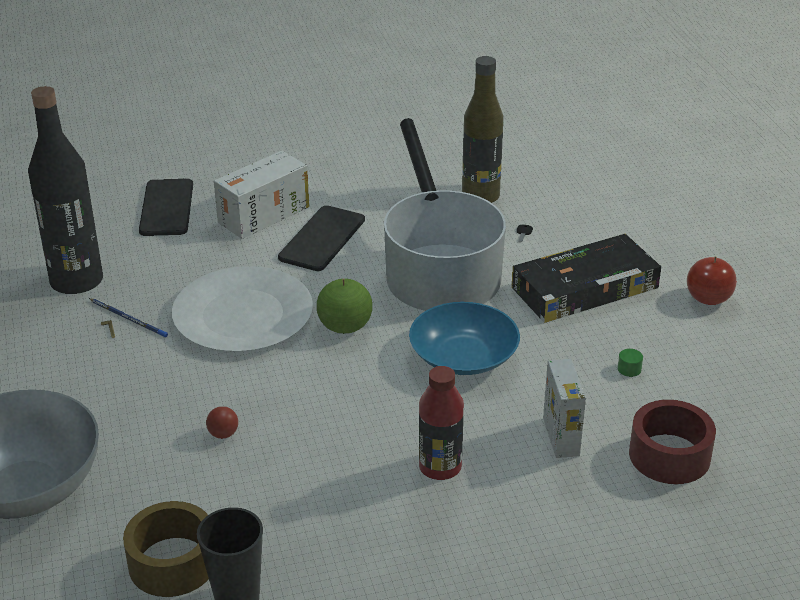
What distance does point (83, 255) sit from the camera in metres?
1.899

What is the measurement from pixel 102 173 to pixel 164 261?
28.0 cm

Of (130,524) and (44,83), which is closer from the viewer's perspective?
(130,524)

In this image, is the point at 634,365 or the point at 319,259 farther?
the point at 319,259

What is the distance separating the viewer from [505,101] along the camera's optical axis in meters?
2.378

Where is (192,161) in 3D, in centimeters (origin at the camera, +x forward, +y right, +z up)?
(221.9, -33.8, 22.6)

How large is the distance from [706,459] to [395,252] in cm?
51.6

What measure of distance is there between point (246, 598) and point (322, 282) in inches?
23.96

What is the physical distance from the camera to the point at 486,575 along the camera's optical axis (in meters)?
1.507

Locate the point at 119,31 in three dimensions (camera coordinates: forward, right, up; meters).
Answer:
(2.606, -0.537, 0.514)

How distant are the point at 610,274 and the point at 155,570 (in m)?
0.777

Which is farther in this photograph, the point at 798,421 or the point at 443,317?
the point at 443,317

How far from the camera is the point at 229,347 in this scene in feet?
5.933

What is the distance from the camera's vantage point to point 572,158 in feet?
7.291

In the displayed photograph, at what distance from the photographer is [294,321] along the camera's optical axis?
1.856 meters

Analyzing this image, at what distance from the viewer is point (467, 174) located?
2093mm

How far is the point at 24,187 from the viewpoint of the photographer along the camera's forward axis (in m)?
2.157
